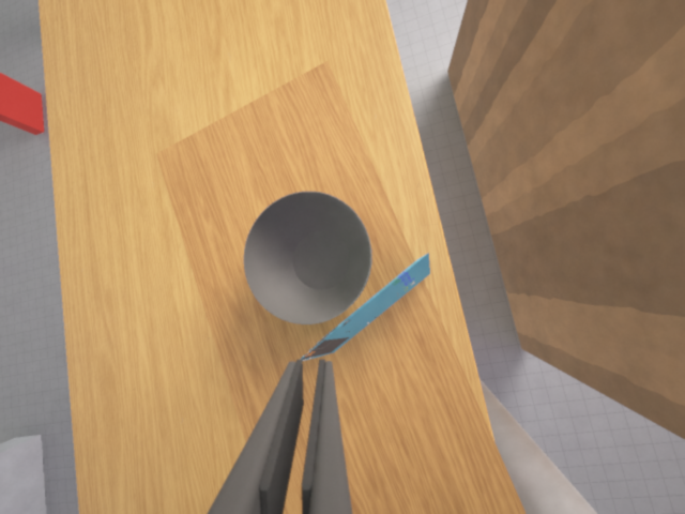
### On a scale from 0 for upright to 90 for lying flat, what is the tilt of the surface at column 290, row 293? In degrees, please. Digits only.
38

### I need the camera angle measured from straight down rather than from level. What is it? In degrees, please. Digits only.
11

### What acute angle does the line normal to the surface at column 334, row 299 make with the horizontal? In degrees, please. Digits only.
40

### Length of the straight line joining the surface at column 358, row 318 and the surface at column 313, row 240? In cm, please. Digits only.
13

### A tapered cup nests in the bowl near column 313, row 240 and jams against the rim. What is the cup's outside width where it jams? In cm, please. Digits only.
14

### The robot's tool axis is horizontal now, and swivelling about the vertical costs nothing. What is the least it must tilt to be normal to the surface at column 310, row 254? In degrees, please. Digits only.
90

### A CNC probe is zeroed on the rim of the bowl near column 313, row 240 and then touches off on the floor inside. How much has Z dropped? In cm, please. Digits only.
6

